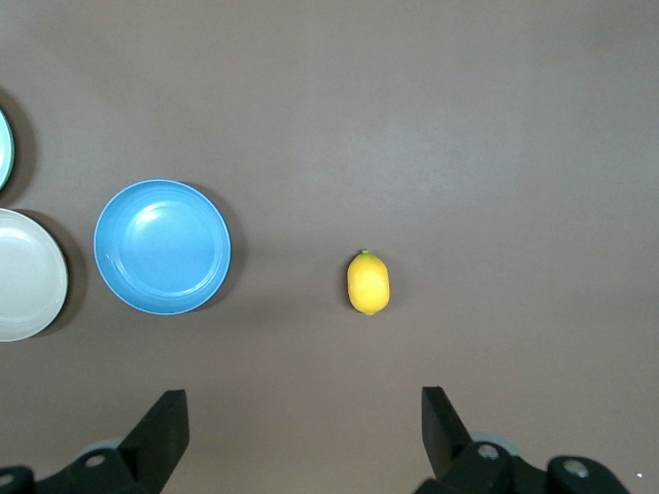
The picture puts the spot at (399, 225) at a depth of 602 millimetres.
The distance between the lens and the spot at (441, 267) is 609 millimetres.
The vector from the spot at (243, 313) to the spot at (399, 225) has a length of 275 millimetres.
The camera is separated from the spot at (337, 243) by 606 millimetres.
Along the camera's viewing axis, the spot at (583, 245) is 602 millimetres out.
